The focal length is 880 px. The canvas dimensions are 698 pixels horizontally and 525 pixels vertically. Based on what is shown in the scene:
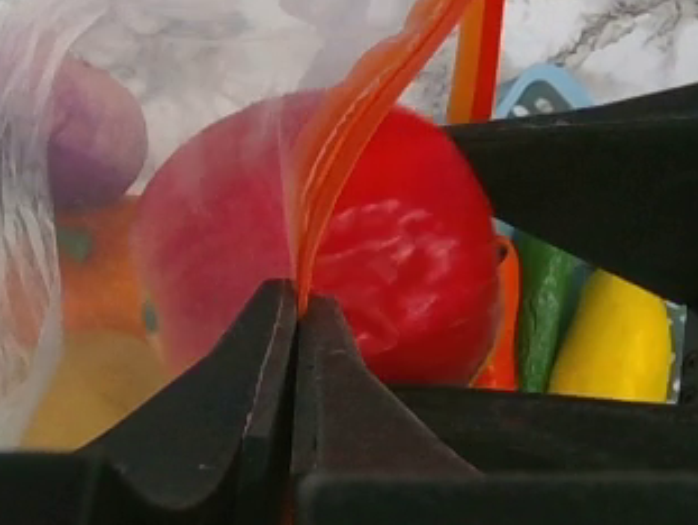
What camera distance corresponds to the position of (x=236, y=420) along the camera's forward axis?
0.090 meters

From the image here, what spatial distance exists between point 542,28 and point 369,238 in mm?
374

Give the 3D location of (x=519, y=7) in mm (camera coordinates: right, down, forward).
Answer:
(95, -143, 486)

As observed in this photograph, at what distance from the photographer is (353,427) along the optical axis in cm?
9.0

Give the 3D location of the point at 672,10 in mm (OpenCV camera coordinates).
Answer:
(201, -158, 541)

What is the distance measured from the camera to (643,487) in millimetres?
35

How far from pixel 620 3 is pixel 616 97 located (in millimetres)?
58

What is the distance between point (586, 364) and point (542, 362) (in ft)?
0.072

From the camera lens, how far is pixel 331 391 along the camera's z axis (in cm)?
10.0

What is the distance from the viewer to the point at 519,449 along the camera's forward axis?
0.139 meters

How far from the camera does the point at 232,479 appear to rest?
0.241ft

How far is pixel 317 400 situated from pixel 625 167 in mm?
114

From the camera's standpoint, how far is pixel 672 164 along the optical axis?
0.598 feet

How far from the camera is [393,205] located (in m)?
0.161

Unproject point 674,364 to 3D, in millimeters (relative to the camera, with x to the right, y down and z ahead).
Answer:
(172, 53, 471)

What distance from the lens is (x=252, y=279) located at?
5.77 inches
